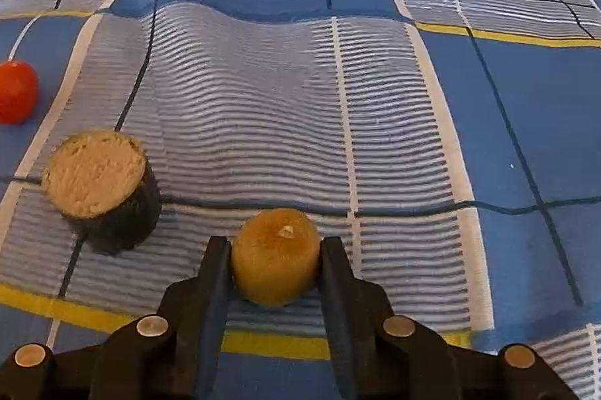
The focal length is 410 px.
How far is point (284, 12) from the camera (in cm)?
20.2
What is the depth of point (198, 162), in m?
0.147
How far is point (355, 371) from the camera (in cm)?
6.8
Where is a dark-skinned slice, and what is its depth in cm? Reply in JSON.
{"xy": [101, 199], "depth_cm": 11.0}
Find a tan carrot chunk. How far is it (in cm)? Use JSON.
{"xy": [277, 265], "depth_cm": 10.3}
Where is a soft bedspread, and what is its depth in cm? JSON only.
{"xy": [482, 110], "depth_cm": 16.2}
